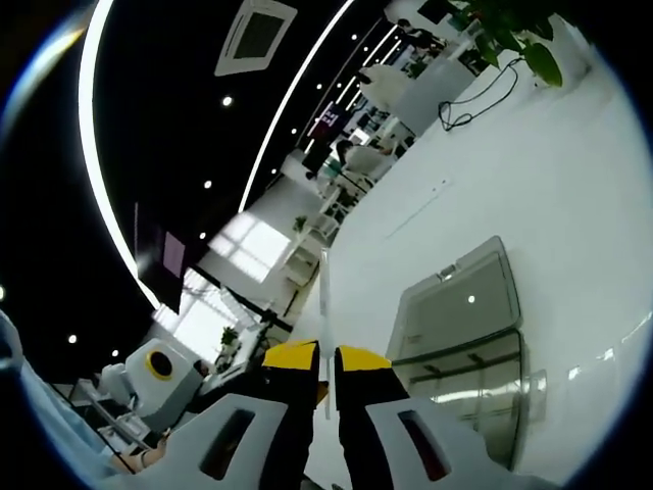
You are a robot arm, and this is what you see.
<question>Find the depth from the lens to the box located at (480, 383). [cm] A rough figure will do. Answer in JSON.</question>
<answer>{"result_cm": 14}</answer>
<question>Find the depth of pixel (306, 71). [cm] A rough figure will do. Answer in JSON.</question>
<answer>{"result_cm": 351}</answer>
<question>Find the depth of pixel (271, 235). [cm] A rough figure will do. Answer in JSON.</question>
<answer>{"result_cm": 558}</answer>
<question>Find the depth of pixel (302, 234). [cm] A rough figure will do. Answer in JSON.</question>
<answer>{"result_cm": 422}</answer>
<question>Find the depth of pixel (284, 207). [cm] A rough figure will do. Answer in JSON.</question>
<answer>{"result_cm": 593}</answer>
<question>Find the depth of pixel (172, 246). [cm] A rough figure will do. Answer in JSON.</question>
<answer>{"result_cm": 72}</answer>
